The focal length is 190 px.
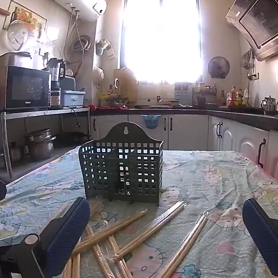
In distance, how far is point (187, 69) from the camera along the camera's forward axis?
2.317 meters

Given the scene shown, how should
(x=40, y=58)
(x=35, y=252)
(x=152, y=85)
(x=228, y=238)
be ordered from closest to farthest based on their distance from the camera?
1. (x=35, y=252)
2. (x=228, y=238)
3. (x=40, y=58)
4. (x=152, y=85)

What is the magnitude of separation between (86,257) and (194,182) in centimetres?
34.2

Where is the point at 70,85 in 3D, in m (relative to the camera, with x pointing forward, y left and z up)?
(1.880, 0.756, 0.576)

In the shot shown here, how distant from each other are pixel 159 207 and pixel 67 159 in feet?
1.680

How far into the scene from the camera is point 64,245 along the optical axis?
73 mm

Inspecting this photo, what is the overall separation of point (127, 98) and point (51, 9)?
153.0 centimetres

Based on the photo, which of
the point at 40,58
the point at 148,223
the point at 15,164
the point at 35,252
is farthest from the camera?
the point at 40,58

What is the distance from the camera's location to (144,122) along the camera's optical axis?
190.0 centimetres

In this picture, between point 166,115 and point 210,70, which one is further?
point 210,70

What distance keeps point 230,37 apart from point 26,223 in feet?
9.060

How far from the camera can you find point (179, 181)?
1.591 feet

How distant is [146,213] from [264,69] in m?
1.892

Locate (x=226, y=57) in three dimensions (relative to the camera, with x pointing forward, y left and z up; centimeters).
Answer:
(211.0, -112.0, 110.8)

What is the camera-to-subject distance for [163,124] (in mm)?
1880

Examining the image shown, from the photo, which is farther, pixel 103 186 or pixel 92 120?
pixel 92 120

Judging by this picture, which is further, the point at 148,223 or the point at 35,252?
the point at 148,223

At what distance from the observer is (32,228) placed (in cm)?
27.9

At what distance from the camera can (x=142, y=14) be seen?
7.767 ft

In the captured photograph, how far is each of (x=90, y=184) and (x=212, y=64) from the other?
230.4 centimetres

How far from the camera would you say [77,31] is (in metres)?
1.916

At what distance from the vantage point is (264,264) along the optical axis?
0.538 ft

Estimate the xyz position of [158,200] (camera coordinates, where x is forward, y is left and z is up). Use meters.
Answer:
(0.372, -0.039, -0.128)
